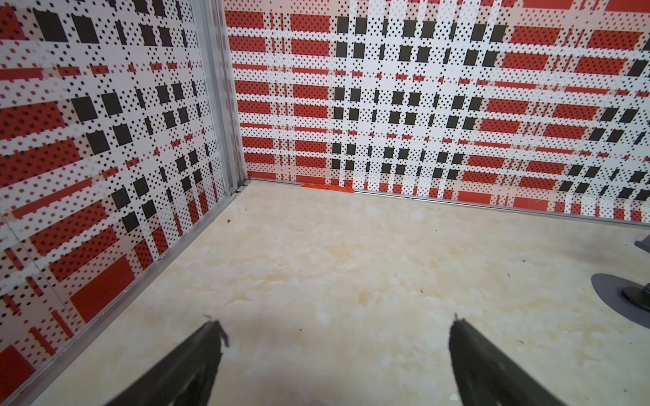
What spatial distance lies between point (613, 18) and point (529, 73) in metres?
0.115

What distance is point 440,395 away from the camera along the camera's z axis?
0.198m

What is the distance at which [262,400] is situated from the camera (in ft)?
0.643

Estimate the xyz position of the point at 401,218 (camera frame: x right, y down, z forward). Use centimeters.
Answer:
(13.4, 2.5, 41.3)

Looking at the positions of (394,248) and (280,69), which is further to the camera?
(280,69)

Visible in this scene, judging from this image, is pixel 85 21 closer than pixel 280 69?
Yes

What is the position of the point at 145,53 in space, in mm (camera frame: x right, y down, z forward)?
(-237, -185, 325)

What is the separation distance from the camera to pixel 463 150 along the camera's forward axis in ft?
1.553

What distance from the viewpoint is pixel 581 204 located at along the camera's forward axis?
477 mm

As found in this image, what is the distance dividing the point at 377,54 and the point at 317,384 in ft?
1.478

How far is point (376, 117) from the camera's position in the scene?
18.43 inches

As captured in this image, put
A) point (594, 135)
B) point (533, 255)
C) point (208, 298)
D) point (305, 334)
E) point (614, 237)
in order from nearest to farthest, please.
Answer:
point (305, 334) < point (208, 298) < point (533, 255) < point (614, 237) < point (594, 135)

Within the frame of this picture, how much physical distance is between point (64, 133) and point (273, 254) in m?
0.247

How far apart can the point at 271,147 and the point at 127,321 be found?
365mm

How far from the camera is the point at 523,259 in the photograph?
0.334 m

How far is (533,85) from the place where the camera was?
0.397 meters

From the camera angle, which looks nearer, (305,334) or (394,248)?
(305,334)

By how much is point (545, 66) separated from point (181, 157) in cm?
62.6

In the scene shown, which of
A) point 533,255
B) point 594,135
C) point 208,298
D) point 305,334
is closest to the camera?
point 305,334

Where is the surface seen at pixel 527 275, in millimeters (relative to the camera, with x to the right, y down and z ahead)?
(271, 91, 310)

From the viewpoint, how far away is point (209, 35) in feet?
1.342

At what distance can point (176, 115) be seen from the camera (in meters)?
0.387

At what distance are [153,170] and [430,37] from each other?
1.567ft
